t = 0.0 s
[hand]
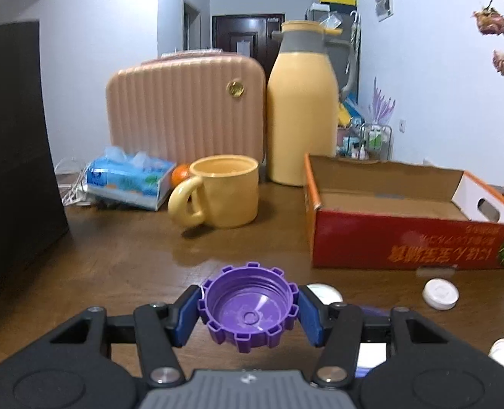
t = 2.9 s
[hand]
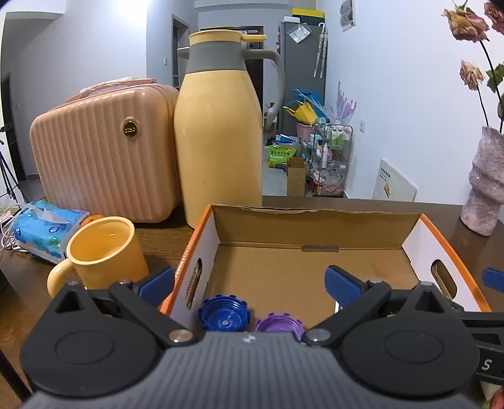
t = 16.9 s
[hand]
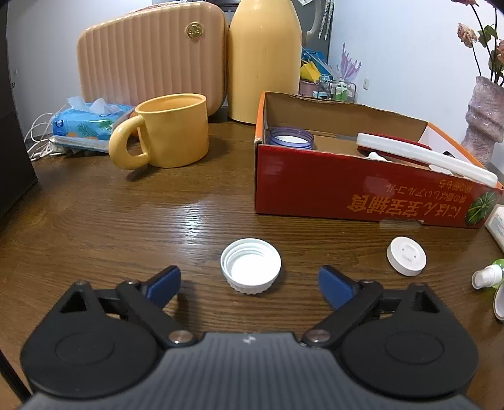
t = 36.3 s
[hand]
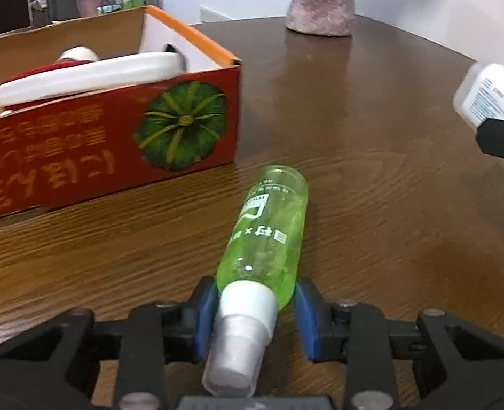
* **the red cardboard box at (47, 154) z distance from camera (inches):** 8.0
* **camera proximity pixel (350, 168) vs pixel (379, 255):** pixel (379, 255)
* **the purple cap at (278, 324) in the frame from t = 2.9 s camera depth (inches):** 8.6
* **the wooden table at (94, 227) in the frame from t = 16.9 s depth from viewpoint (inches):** 7.9
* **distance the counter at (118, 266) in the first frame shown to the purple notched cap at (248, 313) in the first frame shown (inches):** 8.9
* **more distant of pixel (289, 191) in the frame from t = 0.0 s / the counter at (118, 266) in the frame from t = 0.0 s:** pixel (289, 191) in the frame from t = 0.0 s
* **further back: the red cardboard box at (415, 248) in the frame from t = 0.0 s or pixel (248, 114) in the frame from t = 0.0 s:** pixel (248, 114) in the frame from t = 0.0 s
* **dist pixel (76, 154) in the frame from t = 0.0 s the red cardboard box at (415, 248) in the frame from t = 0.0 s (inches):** 134.9
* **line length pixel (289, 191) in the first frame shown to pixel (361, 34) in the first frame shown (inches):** 113.2
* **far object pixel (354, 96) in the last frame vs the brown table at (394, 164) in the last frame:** pixel (354, 96) in the last frame
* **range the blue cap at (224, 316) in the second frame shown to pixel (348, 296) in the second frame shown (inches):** 6.4
